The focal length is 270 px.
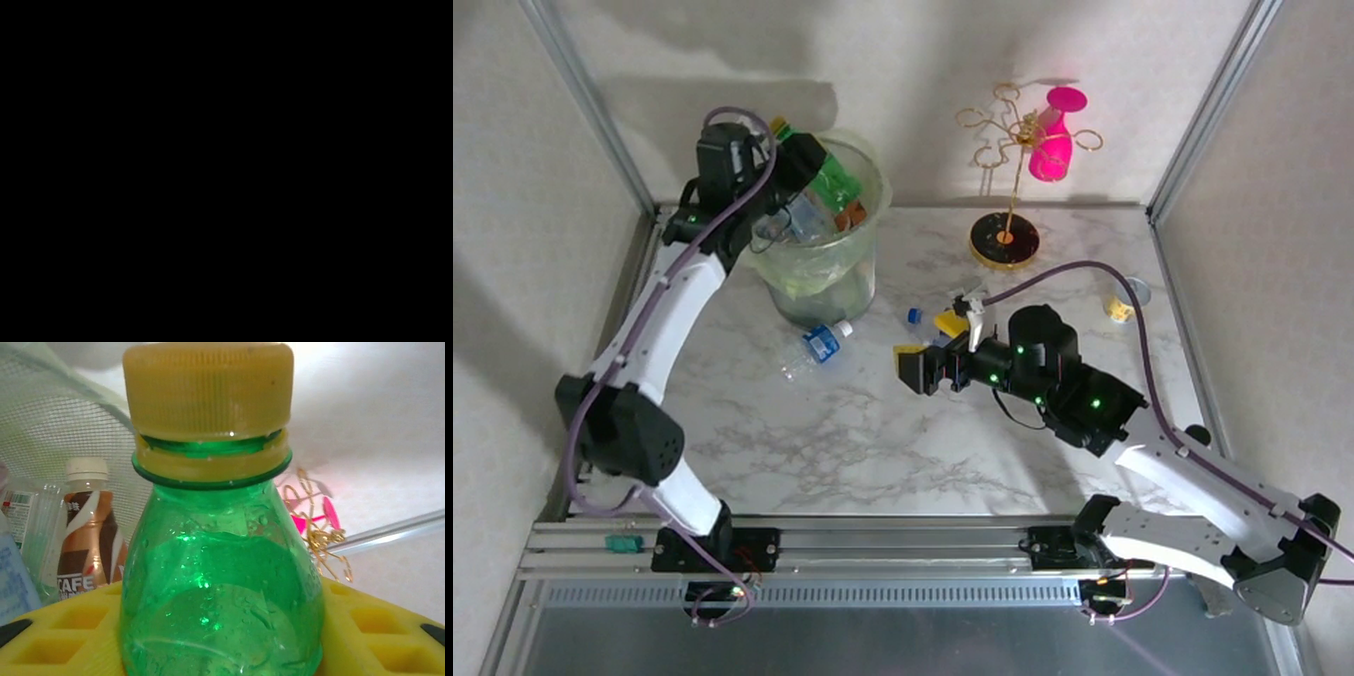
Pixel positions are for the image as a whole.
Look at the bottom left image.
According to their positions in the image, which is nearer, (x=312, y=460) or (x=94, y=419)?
(x=94, y=419)

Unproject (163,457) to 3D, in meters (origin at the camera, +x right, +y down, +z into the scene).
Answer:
(-0.014, -0.012, 0.065)

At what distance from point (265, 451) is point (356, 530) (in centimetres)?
77.5

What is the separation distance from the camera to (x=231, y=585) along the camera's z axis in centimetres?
6.3

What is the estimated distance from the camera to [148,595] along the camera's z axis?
6.5cm

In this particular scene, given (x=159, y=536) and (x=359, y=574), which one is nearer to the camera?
(x=159, y=536)

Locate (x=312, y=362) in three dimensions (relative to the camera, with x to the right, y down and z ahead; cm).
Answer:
(10.6, -16.9, 31.3)

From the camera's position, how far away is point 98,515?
0.701 ft

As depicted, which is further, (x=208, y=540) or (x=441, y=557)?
(x=441, y=557)

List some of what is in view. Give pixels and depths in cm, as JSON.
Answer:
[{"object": "brown coffee bottle", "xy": [87, 537], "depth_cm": 20.6}, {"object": "green bottle", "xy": [221, 572], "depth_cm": 6.4}]

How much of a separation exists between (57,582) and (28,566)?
0.96 inches

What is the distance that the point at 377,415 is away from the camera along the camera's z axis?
38.6cm

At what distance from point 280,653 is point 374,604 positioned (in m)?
0.029

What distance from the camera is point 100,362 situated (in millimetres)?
306

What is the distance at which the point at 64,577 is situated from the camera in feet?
0.659

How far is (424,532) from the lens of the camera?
27.36 inches

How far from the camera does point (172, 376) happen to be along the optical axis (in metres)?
0.054

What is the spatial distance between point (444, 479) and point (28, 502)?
2.251 feet
